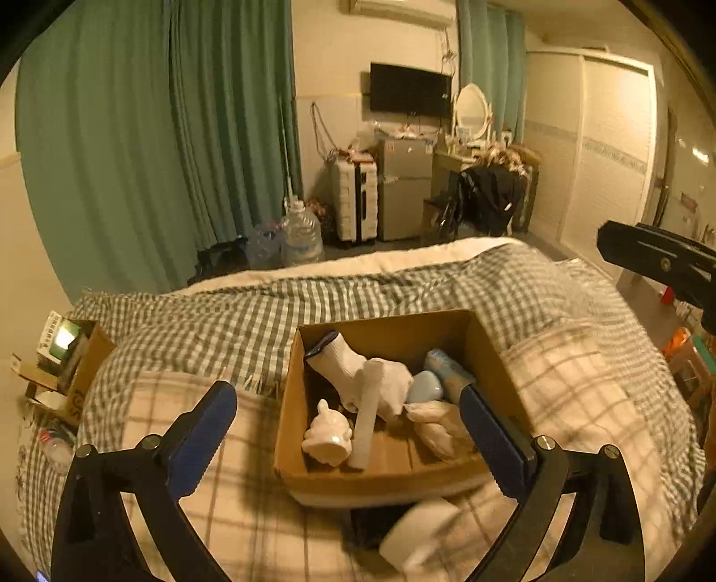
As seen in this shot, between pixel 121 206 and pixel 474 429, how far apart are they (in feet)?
4.562

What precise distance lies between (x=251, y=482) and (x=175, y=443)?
0.217 meters

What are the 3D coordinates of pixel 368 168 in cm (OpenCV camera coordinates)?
(14.2, -91.1, 165.5)

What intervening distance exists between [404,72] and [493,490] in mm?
2434

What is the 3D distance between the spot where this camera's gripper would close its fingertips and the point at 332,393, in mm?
223

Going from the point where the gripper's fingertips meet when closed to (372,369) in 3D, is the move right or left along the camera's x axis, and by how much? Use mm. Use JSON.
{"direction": "right", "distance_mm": 27}

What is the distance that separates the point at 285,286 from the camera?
1.619ft

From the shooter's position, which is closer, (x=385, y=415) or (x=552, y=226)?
(x=385, y=415)

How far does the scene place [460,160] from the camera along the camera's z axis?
5.676ft

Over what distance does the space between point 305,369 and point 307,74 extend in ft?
7.154

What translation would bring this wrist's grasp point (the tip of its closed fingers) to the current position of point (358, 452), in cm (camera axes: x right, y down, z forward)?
(1.2, 12.2, 13.4)

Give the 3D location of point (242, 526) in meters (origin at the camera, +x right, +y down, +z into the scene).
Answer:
(-0.096, 0.200, 0.177)

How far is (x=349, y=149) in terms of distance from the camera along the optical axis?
1805mm

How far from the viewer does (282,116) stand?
5.616ft

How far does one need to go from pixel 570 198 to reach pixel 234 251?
293.9 centimetres

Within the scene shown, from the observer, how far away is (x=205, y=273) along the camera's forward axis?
175.0 cm

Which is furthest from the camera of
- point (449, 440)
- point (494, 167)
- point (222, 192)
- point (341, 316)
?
point (222, 192)

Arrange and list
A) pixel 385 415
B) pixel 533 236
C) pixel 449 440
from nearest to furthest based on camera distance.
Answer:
pixel 449 440 < pixel 385 415 < pixel 533 236

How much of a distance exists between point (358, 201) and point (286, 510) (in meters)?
1.839

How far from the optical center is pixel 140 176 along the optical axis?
1015 millimetres

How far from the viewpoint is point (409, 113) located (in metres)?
1.799

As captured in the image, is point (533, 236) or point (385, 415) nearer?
point (385, 415)

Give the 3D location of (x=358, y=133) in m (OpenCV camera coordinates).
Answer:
(0.088, -1.355, 1.853)

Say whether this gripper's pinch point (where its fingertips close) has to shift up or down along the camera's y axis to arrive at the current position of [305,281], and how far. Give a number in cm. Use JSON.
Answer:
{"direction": "up", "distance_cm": 8.2}

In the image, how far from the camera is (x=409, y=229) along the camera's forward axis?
2040 millimetres

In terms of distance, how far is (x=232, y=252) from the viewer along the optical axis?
1.985 meters

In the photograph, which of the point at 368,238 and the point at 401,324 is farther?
the point at 368,238
